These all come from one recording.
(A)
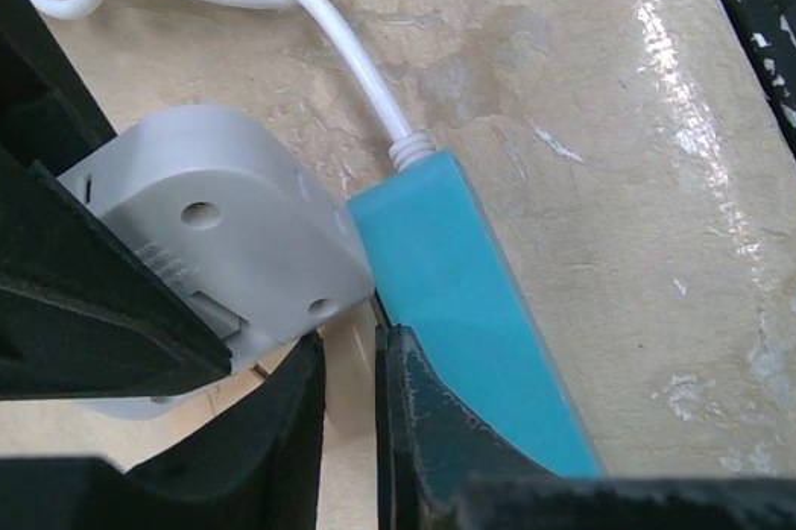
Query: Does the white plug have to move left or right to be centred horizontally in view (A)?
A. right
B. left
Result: A
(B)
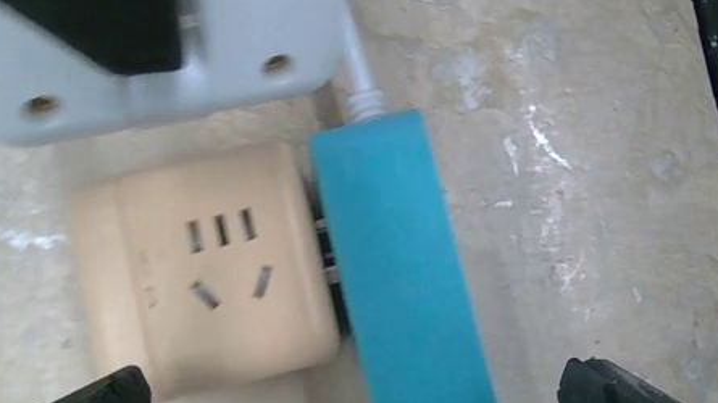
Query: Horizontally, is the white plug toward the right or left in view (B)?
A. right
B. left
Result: B
